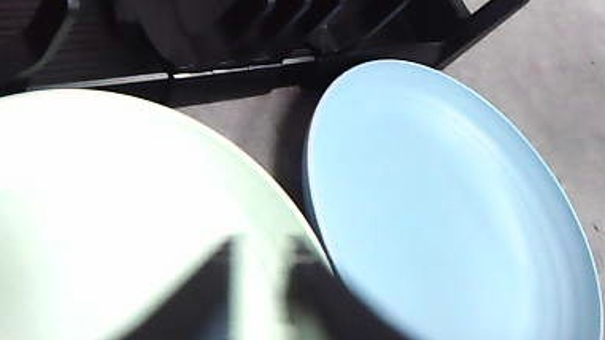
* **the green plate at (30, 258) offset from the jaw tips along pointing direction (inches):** 5.0
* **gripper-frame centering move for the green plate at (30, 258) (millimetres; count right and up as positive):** -89, -78
